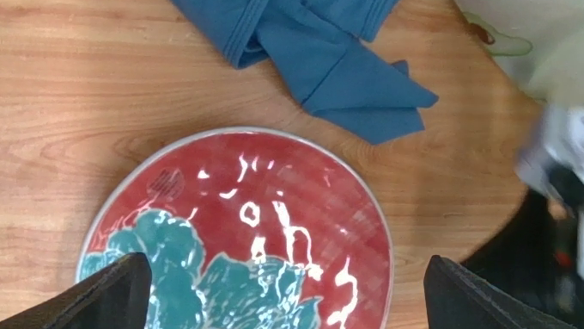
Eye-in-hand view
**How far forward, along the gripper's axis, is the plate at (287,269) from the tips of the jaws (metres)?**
0.134 metres

